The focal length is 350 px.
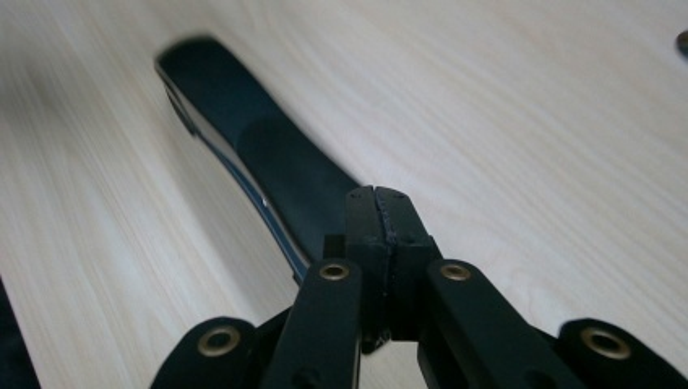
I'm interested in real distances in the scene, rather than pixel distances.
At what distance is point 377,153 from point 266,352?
8.00 inches

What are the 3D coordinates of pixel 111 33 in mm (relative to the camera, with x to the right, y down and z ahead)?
(-204, -141, 307)

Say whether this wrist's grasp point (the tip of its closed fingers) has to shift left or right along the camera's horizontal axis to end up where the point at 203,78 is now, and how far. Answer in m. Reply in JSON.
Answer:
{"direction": "left", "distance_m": 0.093}

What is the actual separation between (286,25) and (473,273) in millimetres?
295

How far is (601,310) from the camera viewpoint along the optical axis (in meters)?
0.207

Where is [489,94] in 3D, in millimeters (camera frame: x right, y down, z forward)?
(112, -77, 271)

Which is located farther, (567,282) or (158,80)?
(158,80)

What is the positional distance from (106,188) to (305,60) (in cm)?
17.8

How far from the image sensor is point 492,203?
236 millimetres

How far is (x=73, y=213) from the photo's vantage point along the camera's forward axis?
24.0 cm

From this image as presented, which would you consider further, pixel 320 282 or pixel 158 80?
pixel 158 80

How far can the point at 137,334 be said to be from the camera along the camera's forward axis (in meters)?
0.208

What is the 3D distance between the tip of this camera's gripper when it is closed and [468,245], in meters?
0.135

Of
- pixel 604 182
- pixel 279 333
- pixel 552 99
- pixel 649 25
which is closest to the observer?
pixel 279 333

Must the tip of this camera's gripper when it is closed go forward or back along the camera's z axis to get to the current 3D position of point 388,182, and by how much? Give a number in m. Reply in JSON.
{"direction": "forward", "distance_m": 0.132}

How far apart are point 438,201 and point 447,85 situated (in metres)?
0.100

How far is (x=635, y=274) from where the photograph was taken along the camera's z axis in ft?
0.705

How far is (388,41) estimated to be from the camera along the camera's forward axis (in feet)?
0.970

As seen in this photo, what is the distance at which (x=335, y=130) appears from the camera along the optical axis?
261 mm

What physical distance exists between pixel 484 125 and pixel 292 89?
14.8cm

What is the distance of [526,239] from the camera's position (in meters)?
0.225

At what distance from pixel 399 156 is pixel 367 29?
12.6 cm

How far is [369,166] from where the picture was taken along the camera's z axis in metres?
0.249

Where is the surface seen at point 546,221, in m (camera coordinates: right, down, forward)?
(0.133, 0.018, 0.230)

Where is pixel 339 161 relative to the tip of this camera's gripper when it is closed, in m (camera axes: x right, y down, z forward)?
(-0.011, -0.030, 0.139)

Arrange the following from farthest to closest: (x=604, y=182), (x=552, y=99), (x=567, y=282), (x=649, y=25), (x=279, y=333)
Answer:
(x=649, y=25), (x=552, y=99), (x=604, y=182), (x=567, y=282), (x=279, y=333)

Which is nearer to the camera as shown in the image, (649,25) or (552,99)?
(552,99)
